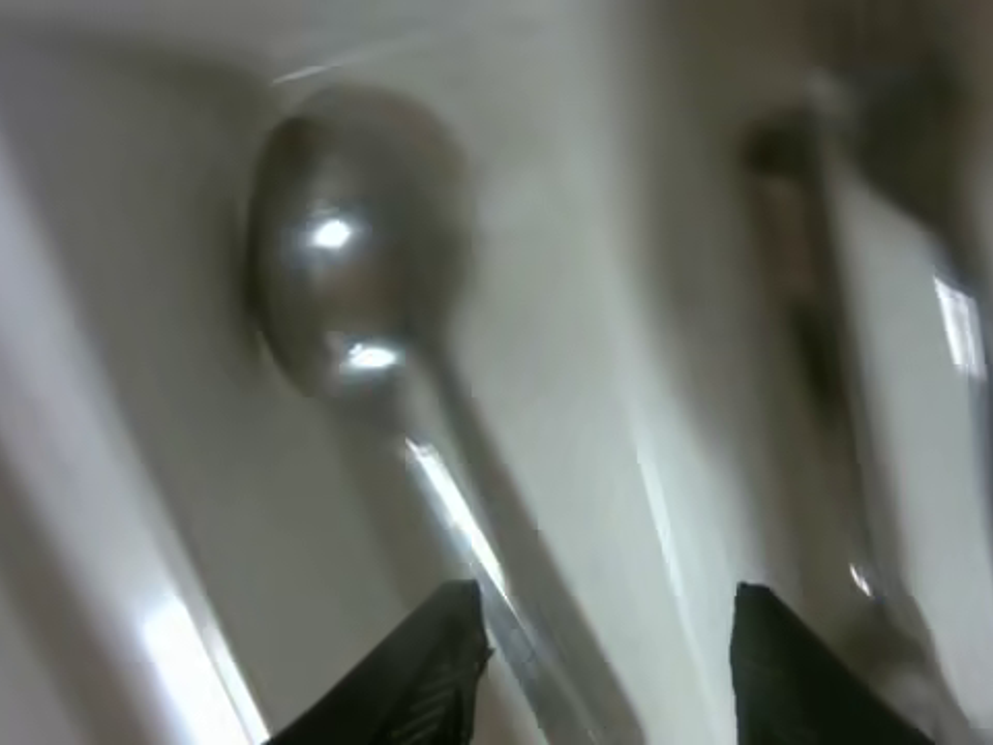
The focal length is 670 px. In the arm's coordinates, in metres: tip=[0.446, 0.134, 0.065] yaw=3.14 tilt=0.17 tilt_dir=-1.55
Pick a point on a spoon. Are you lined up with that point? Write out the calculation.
Spoon: pixel (344, 210)
Going straight down, the gripper lands at: (600, 452)
Gap right in the picture: about -0.051 m
Gap up in the picture: about 0.055 m
Picture right, in the arm's axes = (cos(yaw), sin(yaw)) = (cos(3.14), sin(3.14)) = (-1.000, 0.002)
Picture up, in the arm's axes = (-sin(yaw), cos(yaw)) = (-0.002, -1.000)
Move = gap right * picture right + gap up * picture up = -0.051 * (-1.000, 0.002) + 0.055 * (-0.002, -1.000) = (0.051, -0.055) m
Goal = tip + move = (0.446, 0.134) + (0.051, -0.055) = (0.497, 0.079) m
Distance to move = sqrt(0.051^2 + (-0.055)^2) = 0.075 m
Lined up (within 0.02 m)? 0.075 >= 0.02, so no
